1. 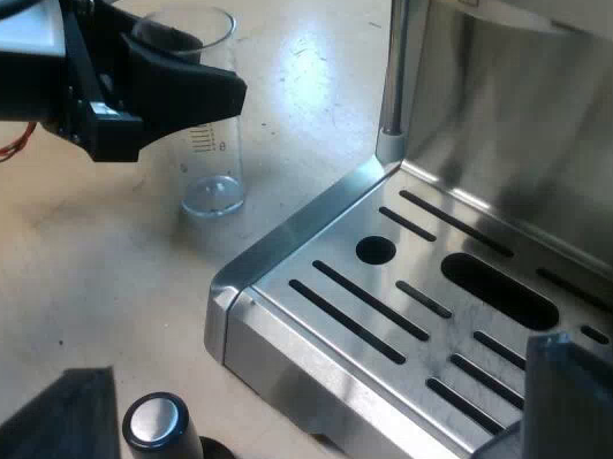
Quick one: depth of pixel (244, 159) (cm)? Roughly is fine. Approximately 47 cm.
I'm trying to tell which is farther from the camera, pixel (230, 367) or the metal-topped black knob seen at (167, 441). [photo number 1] Pixel (230, 367).
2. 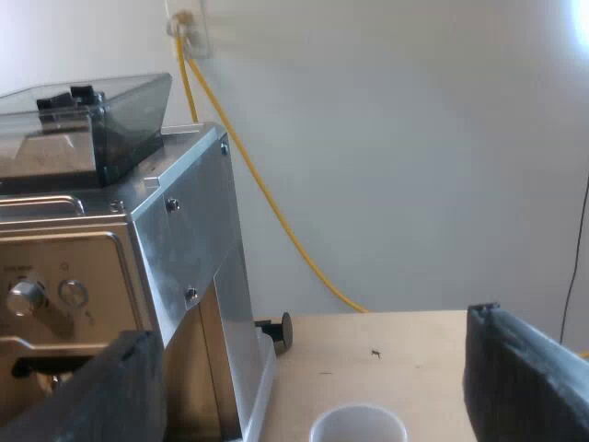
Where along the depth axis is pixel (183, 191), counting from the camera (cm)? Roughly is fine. Approximately 43 cm.
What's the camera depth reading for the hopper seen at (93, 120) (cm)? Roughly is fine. Approximately 39 cm.
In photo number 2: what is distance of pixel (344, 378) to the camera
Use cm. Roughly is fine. Approximately 69 cm.
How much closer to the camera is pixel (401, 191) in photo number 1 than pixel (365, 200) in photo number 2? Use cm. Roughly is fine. 92 cm.
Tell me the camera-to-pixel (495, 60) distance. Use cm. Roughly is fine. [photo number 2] Approximately 115 cm.
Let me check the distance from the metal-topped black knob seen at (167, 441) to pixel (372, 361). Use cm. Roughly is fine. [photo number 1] Approximately 9 cm.
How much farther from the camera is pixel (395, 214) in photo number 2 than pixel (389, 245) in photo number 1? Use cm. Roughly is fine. 96 cm.
